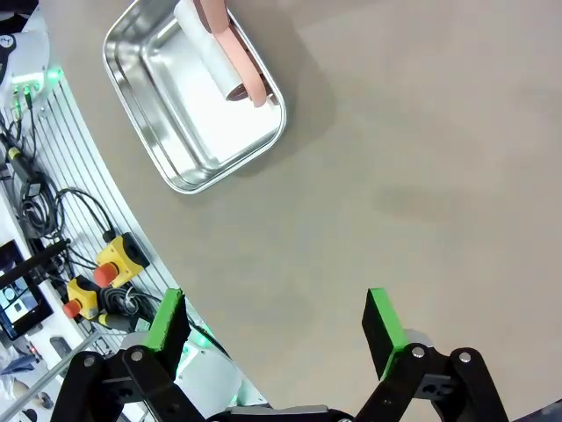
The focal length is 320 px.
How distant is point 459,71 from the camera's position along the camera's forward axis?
218mm

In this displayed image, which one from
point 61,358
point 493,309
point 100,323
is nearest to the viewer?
point 493,309

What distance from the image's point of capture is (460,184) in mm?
250

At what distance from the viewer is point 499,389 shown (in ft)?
0.99

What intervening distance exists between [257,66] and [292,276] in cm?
20.8

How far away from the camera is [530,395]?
291mm

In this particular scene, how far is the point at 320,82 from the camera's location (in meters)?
0.26

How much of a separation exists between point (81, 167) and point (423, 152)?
620mm

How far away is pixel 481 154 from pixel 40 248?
3.130 feet

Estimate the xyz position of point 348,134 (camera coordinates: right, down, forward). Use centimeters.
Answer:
(5.7, -7.1, 26.5)

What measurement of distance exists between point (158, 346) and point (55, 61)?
692 millimetres

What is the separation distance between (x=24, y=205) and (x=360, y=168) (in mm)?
819

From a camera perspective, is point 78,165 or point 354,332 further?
point 78,165

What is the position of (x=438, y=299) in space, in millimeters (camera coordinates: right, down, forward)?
(159, 84, 290)

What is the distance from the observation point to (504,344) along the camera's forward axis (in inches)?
11.12

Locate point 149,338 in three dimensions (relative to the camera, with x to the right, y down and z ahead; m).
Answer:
(-0.047, 0.043, 0.100)

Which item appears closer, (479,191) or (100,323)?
(479,191)

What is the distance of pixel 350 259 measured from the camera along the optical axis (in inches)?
11.95

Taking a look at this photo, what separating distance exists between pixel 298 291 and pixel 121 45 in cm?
31.4

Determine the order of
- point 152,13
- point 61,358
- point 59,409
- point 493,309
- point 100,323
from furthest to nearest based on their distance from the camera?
point 61,358
point 100,323
point 493,309
point 152,13
point 59,409

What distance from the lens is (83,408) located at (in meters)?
0.07

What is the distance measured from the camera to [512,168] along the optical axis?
22.9cm

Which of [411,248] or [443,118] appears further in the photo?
[411,248]
